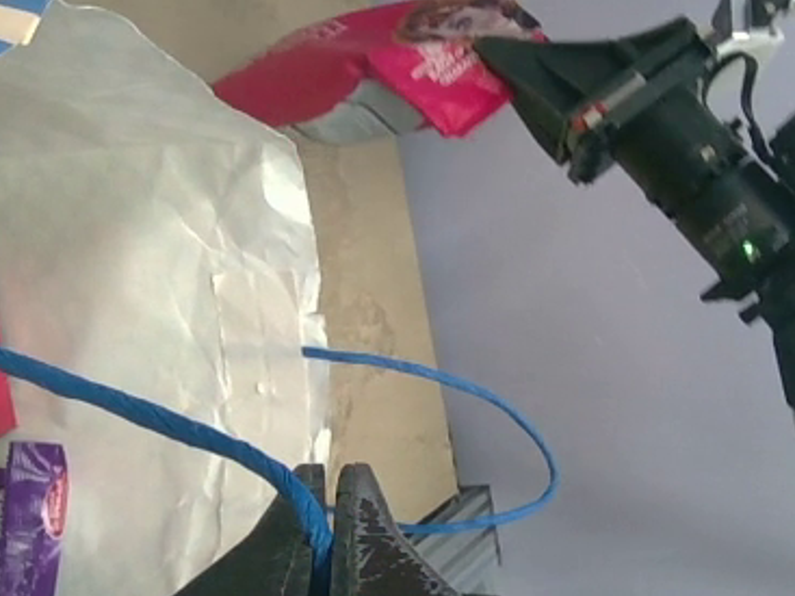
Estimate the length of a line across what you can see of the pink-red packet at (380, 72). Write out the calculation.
Real size: about 8.2 cm
Edges: (367, 9), (393, 132)
Apparent size = sqrt((393 - 367)^2 + (132 - 9)^2) = 126 px
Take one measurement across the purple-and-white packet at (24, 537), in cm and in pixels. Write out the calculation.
Real size: about 2.3 cm
Edges: (5, 536), (59, 539)
Apparent size = sqrt((59 - 5)^2 + (539 - 536)^2) = 54 px
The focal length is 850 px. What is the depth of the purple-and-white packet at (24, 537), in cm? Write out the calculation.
Depth = focal length * real size / apparent size = 850 * 2.3 / 54 = 36.2 cm
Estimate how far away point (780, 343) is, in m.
0.451
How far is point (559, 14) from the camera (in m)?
0.843
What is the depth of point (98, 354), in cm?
39.0
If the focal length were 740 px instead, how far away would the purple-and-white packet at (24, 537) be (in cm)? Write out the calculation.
Depth = focal length * real size / apparent size = 740 * 2.3 / 54 = 31.5 cm
